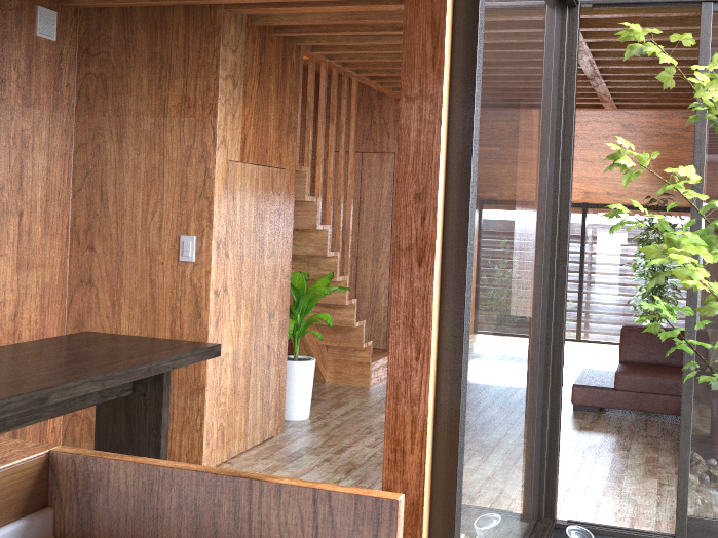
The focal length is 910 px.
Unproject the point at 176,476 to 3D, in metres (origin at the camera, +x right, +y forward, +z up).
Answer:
(-0.27, 1.35, -0.30)

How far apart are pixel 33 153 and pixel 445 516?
3184mm

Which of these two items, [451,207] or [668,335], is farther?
[668,335]

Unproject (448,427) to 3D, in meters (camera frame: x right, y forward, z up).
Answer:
(0.20, 2.06, -0.36)

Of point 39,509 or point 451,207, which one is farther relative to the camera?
point 451,207

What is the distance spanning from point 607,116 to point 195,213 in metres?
5.37

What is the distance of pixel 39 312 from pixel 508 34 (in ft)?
9.57

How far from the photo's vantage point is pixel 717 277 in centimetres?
378

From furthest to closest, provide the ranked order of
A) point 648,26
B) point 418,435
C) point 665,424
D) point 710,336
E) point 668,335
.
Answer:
point 665,424 → point 648,26 → point 710,336 → point 668,335 → point 418,435

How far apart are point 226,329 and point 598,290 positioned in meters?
6.35

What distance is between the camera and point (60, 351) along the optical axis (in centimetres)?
369

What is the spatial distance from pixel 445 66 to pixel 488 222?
72 centimetres

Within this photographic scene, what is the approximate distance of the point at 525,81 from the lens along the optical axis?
308cm

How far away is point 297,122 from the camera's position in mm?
5387

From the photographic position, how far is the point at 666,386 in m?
6.22

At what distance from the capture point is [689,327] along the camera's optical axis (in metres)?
3.81

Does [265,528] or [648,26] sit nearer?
[265,528]

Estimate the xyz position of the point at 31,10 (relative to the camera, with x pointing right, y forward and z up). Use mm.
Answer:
(-1573, 4372, 1241)

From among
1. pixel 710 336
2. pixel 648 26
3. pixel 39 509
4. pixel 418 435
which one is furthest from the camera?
pixel 648 26

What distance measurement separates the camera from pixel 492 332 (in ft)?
9.05

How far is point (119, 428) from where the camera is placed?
4.07 metres

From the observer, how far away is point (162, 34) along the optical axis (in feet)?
14.9

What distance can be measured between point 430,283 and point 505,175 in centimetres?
93
